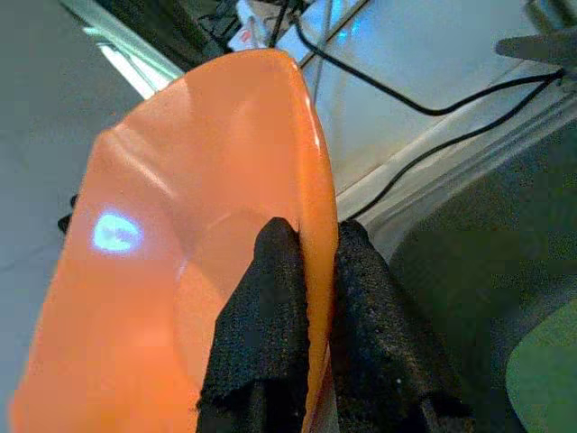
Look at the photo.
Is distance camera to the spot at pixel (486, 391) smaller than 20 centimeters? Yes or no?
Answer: no
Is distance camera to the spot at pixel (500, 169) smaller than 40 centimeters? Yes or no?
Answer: yes
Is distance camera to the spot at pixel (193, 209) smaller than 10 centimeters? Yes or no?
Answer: no
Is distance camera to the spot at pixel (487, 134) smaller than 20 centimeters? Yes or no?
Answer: no
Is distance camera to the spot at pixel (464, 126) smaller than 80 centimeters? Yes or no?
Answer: yes
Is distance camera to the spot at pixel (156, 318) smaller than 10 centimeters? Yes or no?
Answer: no
